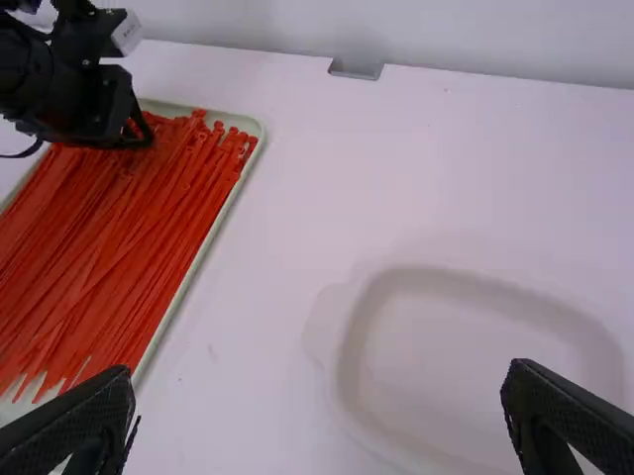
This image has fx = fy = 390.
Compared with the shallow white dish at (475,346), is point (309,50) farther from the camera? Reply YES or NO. YES.
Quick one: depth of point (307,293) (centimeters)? Approx. 34.4 cm.
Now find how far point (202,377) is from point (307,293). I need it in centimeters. Approx. 11.2 cm.
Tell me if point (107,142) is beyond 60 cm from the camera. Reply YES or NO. NO.
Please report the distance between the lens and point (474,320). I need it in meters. Approx. 0.309 m.
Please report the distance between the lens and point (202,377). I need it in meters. Approx. 0.322 m.
